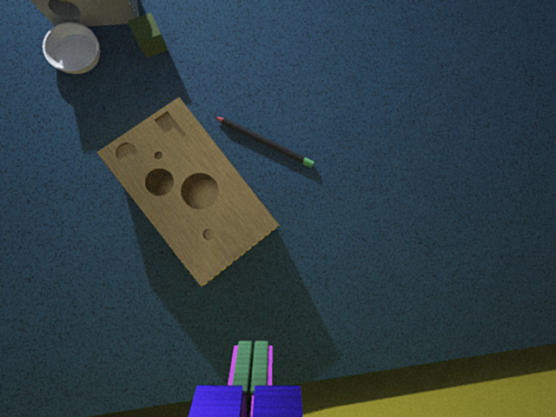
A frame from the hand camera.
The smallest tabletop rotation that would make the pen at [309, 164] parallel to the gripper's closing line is 25 deg.
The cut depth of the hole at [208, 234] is 9 millimeters.
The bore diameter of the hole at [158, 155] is 8 millimeters.
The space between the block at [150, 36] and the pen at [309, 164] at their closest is 104 millimeters.
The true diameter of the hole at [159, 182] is 29 millimeters.
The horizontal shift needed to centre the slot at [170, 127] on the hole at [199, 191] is 74 millimeters.
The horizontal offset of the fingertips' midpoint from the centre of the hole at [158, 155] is 170 millimeters.
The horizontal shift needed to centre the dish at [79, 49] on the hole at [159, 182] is 196 millimeters.
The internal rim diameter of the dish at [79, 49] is 55 millimeters.
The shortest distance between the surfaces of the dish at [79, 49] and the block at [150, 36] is 41 millimeters.
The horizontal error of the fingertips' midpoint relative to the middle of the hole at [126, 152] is 192 millimeters.
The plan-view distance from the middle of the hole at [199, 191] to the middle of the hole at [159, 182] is 42 millimeters.
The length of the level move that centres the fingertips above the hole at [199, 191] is 117 millimeters.
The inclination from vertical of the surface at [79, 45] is 90 deg.
